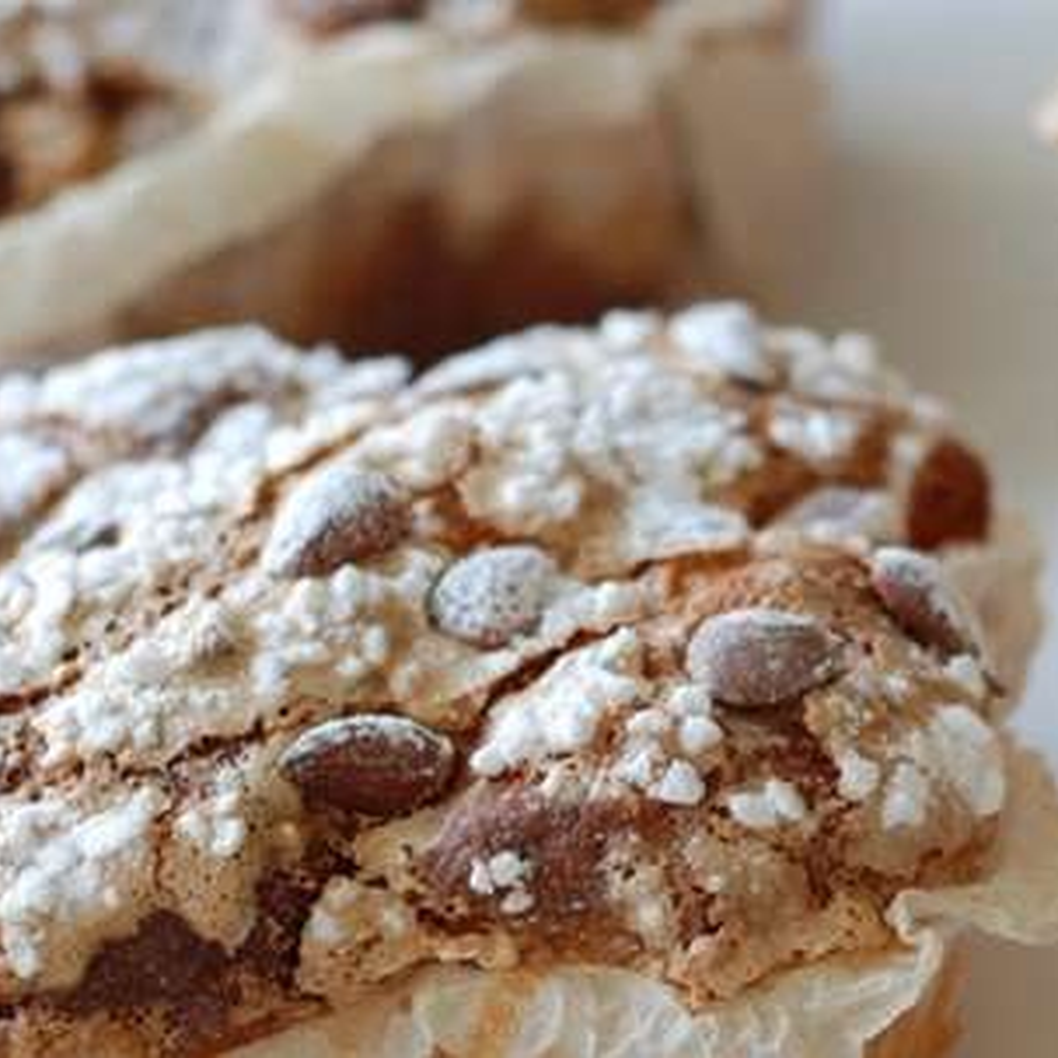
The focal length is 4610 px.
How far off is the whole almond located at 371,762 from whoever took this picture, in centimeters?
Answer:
58.0 cm
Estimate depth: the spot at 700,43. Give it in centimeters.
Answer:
76.5 cm
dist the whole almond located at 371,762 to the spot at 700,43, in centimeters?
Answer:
22.0 cm
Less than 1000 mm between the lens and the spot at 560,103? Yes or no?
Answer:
Yes
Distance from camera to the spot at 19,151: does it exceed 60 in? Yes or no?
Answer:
No
